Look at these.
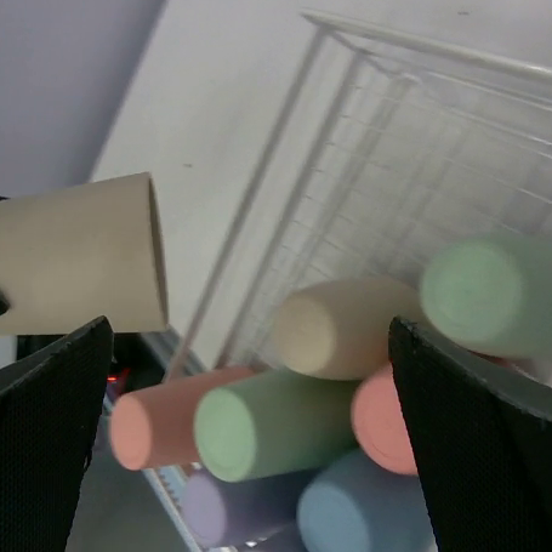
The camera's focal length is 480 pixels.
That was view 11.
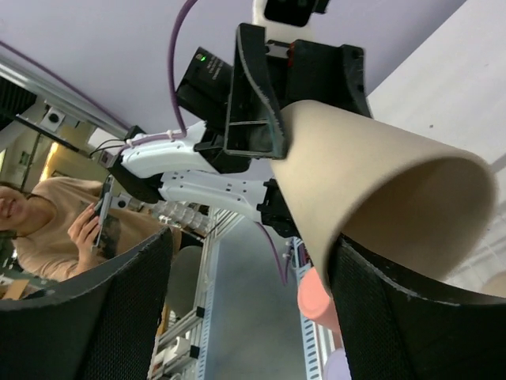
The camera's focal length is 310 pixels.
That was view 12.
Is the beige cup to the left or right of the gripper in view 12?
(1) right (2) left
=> (1) right
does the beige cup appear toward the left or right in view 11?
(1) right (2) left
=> (2) left
